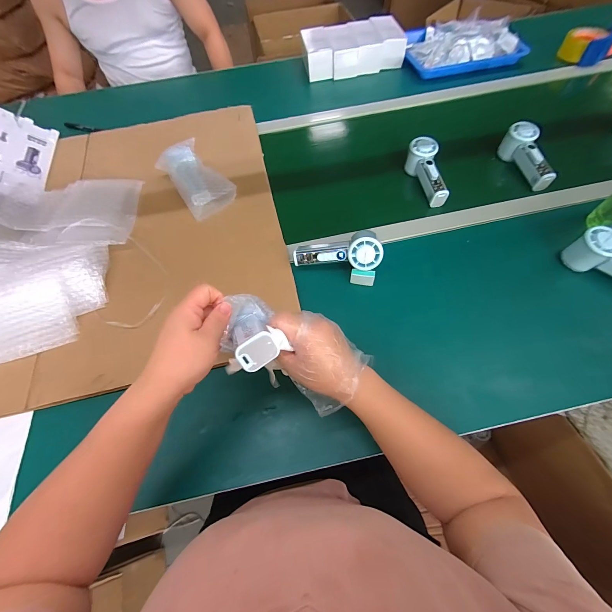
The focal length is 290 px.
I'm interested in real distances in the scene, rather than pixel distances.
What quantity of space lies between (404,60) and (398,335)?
807 mm

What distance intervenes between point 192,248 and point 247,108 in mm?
476

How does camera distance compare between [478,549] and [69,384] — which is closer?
[478,549]

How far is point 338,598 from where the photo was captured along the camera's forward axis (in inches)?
8.13

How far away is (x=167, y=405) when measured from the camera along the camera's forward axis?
0.932ft

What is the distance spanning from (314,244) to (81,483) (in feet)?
1.459

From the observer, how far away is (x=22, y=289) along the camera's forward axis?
473 mm

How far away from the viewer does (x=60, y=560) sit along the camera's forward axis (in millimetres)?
228

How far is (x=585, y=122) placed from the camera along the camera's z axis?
2.642 ft

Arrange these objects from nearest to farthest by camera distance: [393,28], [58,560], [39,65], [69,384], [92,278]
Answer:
1. [58,560]
2. [69,384]
3. [92,278]
4. [393,28]
5. [39,65]

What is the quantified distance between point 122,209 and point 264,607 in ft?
2.399

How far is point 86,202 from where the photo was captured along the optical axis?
64.4 centimetres

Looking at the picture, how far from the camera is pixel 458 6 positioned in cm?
165.2

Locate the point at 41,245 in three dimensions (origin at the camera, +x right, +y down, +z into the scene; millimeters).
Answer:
(-506, -114, 562)

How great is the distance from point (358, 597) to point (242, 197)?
0.659 m

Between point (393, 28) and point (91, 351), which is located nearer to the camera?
point (91, 351)

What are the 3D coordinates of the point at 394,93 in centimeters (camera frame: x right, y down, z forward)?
(27.2, -65.4, 91.9)

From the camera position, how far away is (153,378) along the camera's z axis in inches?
11.12

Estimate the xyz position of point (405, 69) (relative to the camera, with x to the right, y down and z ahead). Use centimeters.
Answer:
(29.4, -69.9, 88.3)

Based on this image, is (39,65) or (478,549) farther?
(39,65)

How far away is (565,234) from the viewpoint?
1.876 ft

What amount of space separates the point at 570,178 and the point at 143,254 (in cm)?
117.8

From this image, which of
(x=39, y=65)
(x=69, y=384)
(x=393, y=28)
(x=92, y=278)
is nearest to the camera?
(x=69, y=384)
